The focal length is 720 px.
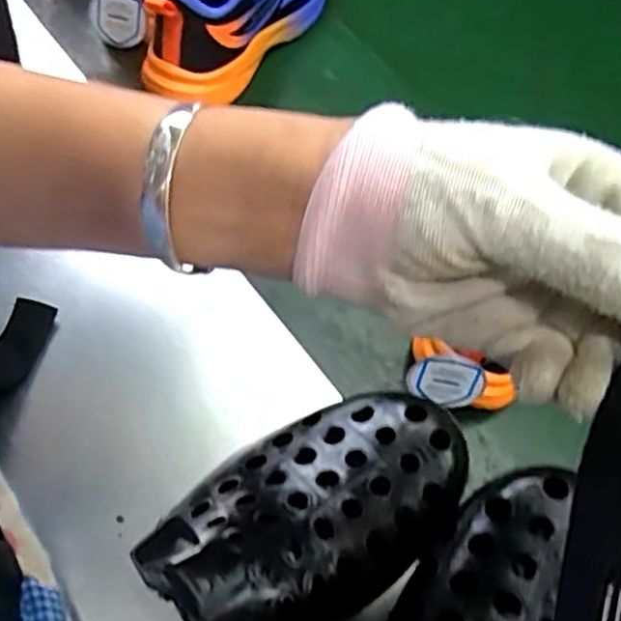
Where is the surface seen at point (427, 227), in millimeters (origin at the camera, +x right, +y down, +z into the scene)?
(31, -23, 202)

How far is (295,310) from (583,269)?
0.327m

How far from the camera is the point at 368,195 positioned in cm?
20.6

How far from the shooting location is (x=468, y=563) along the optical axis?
263 mm

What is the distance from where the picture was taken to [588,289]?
0.639 feet

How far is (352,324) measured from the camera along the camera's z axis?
49.8 cm

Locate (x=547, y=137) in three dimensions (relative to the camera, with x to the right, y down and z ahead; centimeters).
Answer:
(6.8, -5.0, 21.9)

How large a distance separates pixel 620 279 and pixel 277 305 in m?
0.336

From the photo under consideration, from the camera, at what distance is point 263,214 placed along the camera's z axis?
0.229 metres

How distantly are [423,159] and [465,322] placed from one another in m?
0.063

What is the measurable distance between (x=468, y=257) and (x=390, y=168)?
0.108ft

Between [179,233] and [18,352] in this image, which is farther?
[18,352]

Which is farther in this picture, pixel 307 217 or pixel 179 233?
pixel 179 233

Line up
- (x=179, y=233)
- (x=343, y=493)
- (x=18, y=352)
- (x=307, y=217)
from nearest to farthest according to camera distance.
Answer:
(x=307, y=217)
(x=179, y=233)
(x=343, y=493)
(x=18, y=352)

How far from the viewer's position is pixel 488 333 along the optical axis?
24.5 centimetres

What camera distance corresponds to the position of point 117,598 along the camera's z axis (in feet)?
1.332

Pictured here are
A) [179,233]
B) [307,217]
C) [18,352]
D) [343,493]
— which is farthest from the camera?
[18,352]

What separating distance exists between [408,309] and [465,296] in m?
0.018

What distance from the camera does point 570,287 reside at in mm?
197

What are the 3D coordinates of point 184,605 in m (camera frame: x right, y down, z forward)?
(-0.046, 0.106, 0.256)

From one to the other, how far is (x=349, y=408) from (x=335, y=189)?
14.4 cm

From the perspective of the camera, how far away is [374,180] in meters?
0.204
